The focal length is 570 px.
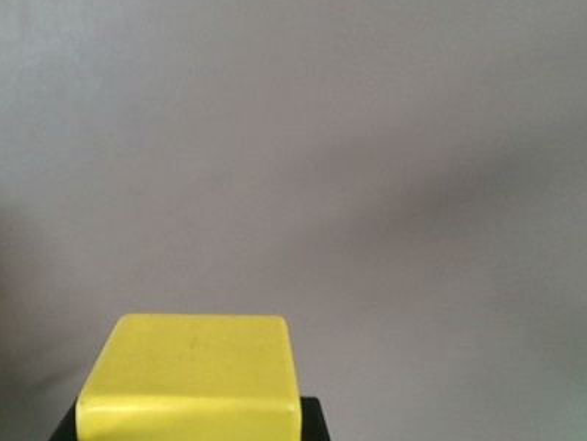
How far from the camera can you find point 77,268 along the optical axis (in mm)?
510

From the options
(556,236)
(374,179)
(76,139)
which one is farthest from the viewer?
(556,236)

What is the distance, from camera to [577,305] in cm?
57.2

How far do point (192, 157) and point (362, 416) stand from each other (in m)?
0.311

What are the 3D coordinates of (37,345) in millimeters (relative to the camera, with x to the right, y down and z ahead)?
(-245, 120, 527)

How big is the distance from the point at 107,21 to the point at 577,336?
52.4 centimetres

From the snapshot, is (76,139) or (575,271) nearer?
(76,139)

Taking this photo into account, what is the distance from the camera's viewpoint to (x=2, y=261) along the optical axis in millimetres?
501

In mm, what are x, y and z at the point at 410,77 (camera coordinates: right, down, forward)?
(97, -120, 493)

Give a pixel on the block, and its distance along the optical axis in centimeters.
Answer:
[188,432], 12.6 centimeters

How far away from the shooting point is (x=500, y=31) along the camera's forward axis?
491 millimetres

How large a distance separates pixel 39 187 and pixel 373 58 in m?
0.309

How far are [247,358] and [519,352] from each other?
0.501 m

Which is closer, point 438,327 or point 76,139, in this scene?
point 76,139

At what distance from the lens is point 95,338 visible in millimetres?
532

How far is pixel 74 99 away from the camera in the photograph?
469 millimetres

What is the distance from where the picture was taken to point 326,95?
0.490 m

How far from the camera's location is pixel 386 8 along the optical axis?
47.6 cm
